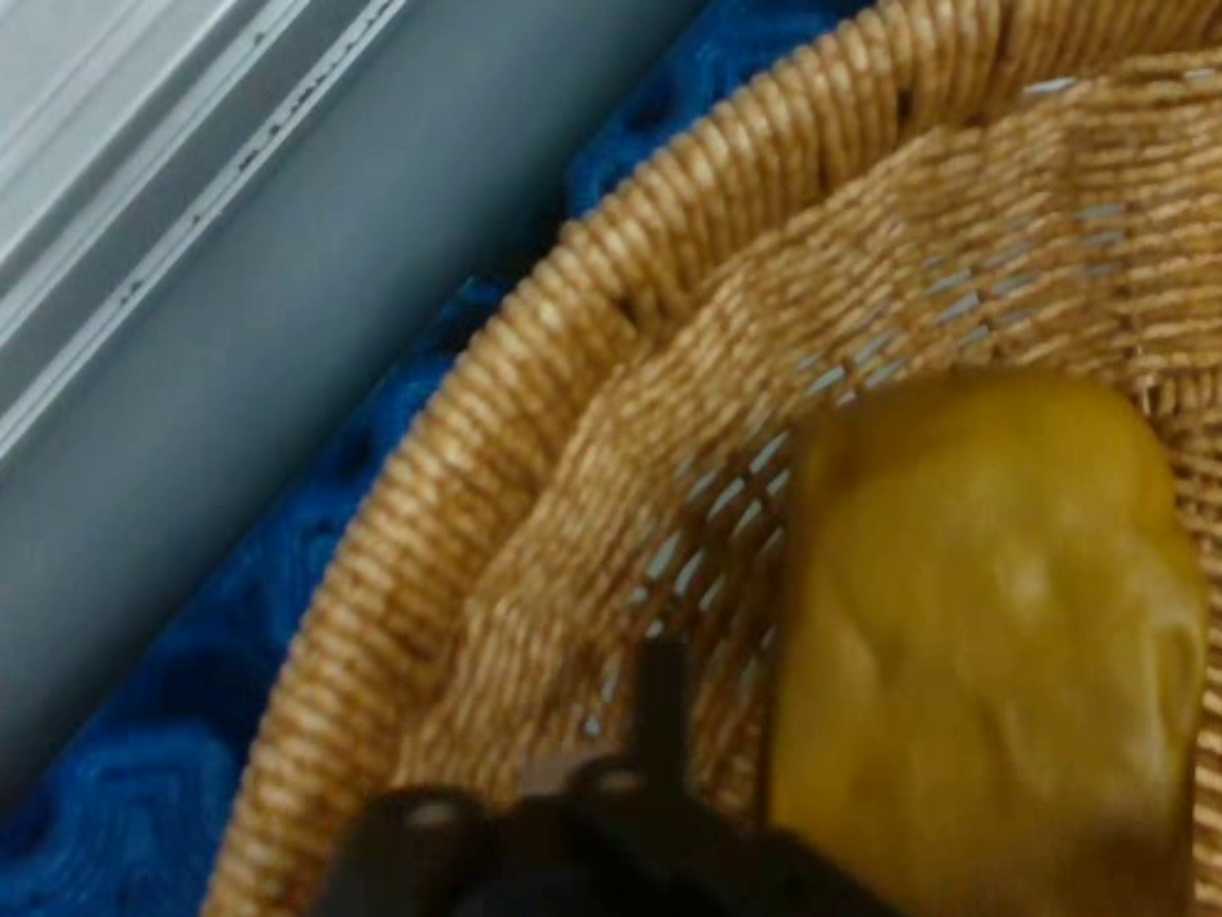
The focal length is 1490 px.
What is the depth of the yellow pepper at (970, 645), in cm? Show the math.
Real size: about 5.0 cm
Opposite edges: (780, 633), (1205, 662)
Size in pixels = sqrt((1205 - 780)^2 + (662 - 633)^2) = 426 px
Depth = focal length * real size / size in pixels = 1490 * 5.0 / 426 = 17.5 cm
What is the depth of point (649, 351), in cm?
18.7
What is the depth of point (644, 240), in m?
0.17
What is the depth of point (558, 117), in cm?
51.8
